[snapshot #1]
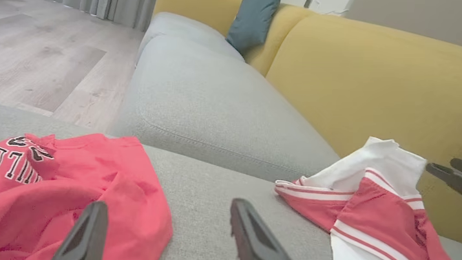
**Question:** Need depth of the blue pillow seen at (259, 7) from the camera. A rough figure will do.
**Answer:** Approximately 1881 mm

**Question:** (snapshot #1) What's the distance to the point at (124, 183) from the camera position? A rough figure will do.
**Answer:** Approximately 240 mm

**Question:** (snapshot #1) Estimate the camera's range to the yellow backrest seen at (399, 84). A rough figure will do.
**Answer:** Approximately 862 mm

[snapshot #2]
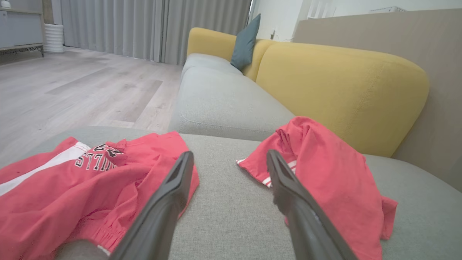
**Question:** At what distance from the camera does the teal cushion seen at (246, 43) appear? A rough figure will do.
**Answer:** Approximately 1810 mm

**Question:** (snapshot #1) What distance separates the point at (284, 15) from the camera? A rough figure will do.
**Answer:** Approximately 1804 mm

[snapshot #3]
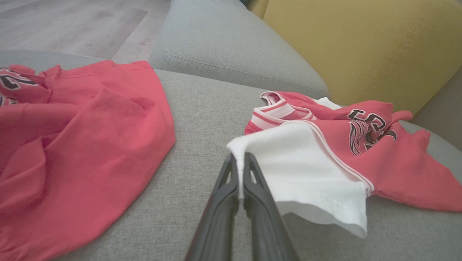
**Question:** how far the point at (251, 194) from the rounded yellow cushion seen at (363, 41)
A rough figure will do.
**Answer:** Approximately 716 mm

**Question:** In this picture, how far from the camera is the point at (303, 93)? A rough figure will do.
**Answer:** Approximately 589 mm

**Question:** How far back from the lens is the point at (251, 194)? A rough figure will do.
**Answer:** Approximately 76 mm

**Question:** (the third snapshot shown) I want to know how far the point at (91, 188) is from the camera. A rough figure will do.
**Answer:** Approximately 131 mm

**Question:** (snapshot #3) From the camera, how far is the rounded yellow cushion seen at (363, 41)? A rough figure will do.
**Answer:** Approximately 587 mm

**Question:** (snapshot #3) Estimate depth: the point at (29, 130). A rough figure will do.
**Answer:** Approximately 120 mm

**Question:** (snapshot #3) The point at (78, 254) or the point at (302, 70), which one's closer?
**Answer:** The point at (78, 254)

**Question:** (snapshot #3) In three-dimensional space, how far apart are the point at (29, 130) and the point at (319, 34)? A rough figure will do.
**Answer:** Approximately 911 mm

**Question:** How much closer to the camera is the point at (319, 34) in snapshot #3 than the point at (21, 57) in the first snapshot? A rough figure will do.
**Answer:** 728 mm

